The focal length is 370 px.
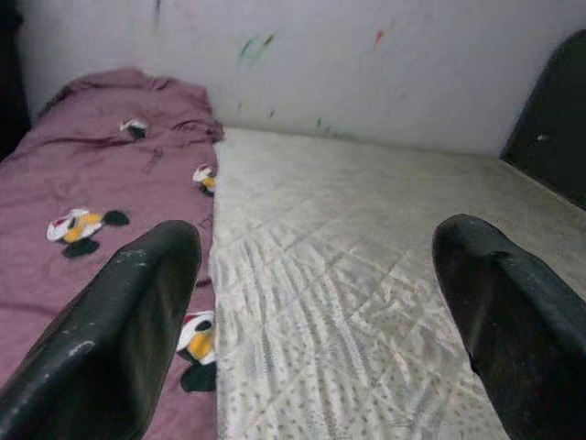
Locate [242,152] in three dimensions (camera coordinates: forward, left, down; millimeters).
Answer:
(1094, 155, -202)

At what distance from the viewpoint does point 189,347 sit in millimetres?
475

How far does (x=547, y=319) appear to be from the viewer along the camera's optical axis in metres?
0.061

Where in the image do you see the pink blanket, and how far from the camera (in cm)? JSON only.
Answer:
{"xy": [83, 183], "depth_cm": 74.3}

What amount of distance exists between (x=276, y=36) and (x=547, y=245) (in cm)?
98.6

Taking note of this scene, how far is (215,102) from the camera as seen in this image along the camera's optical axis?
1.226 metres

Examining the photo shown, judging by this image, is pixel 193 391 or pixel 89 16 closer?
pixel 193 391

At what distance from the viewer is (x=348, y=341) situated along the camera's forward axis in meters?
0.565

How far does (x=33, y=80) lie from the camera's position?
106.3 centimetres

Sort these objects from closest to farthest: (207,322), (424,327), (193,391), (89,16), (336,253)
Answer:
(193,391)
(207,322)
(424,327)
(336,253)
(89,16)

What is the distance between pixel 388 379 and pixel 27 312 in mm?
490

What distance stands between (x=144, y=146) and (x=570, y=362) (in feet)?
3.185

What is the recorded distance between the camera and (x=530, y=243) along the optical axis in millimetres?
961

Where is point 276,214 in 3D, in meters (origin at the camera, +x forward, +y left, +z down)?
(0.840, 0.043, -0.014)

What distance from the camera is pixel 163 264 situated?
3.01 inches

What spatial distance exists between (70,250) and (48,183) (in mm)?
218

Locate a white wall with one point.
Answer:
(365,64)

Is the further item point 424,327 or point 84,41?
point 84,41

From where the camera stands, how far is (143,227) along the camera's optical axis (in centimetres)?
67.1
